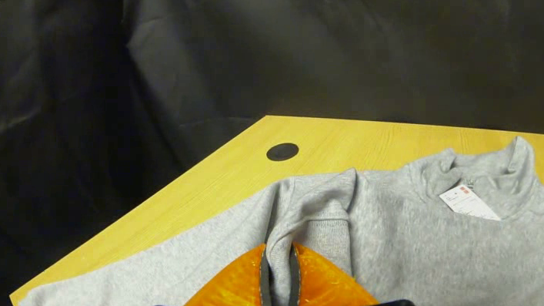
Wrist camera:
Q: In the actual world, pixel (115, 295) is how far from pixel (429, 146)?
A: 48.7 cm
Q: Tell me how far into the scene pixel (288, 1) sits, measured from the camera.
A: 36.6 cm
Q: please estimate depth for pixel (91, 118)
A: 54.6 cm
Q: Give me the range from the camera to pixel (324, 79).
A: 43.5 cm
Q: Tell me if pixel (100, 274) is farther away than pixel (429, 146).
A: no
